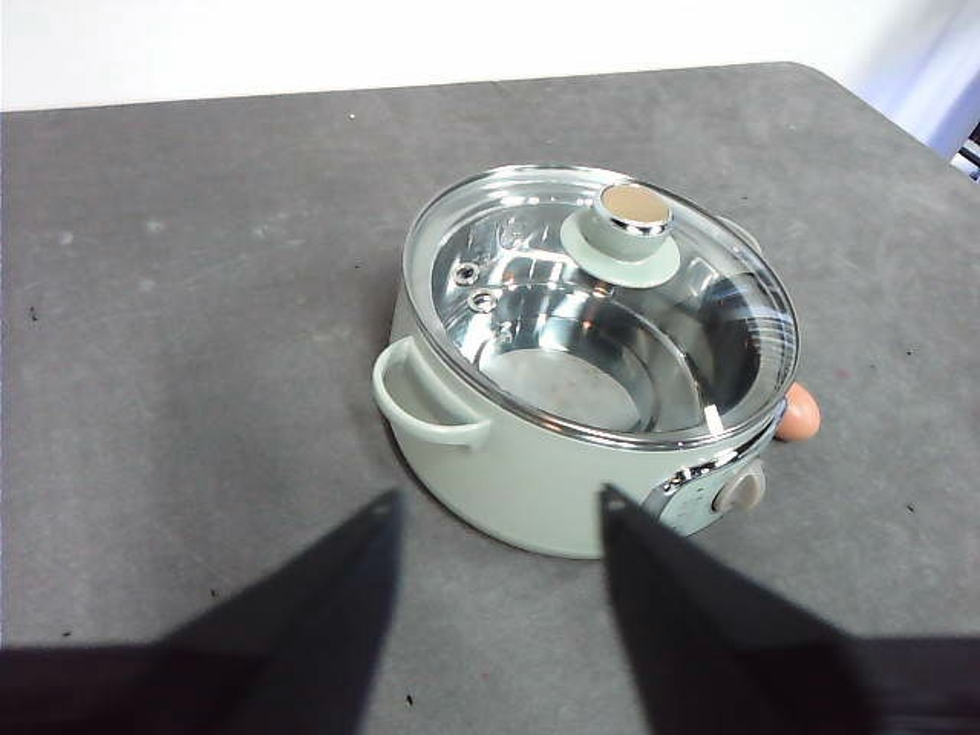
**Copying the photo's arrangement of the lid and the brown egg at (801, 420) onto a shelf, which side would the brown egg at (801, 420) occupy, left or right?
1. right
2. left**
1

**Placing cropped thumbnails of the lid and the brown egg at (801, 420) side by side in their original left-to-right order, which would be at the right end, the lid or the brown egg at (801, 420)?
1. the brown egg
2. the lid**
1

